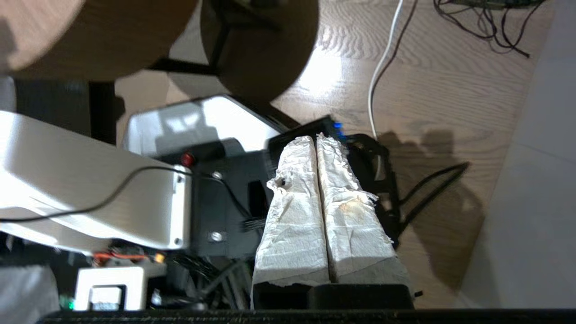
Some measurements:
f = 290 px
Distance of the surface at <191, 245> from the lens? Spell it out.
forty-six centimetres
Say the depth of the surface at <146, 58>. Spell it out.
thirty-nine centimetres
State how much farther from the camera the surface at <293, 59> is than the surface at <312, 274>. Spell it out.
seventy-three centimetres
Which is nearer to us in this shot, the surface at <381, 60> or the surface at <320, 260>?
the surface at <320, 260>
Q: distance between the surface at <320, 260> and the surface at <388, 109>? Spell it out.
seventy-eight centimetres
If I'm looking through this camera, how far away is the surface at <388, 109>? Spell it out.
seventy-nine centimetres
